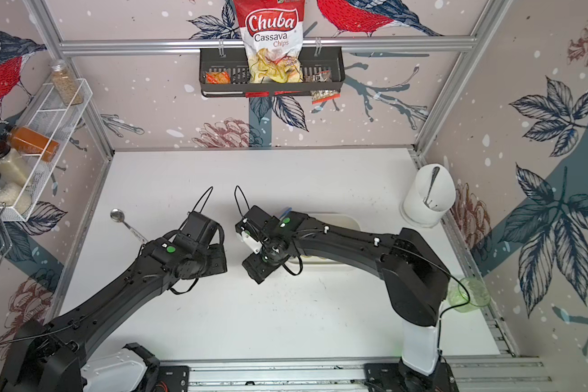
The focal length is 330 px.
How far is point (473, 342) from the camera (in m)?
0.808
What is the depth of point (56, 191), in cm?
96.6
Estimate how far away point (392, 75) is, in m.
1.072
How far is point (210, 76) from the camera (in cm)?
92.5
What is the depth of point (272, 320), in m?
0.850
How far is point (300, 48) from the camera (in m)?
0.875
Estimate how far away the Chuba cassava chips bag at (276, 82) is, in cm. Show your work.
Real span ≈ 14.5 cm
Opposite edges: (249, 83), (302, 80)
Span in the image = √((302 - 249)² + (83 - 80)²) = 53 px
Depth = focal length · real span / span in the image = 330 · 14.5 / 53 = 90.3 cm
